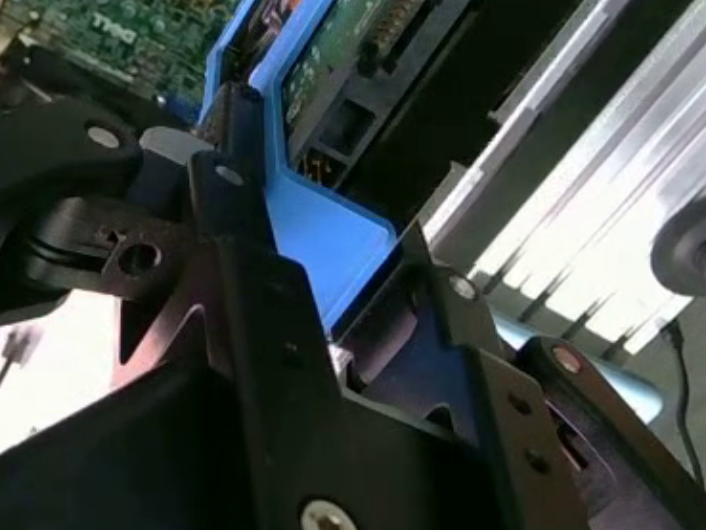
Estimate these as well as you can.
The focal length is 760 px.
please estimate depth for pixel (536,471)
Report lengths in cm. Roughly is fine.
The depth is 9cm.

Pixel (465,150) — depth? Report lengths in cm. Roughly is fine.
14cm or so.

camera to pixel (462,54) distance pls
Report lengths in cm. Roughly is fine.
Depth: 13cm.

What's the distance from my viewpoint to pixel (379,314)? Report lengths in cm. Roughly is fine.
14cm from the camera.

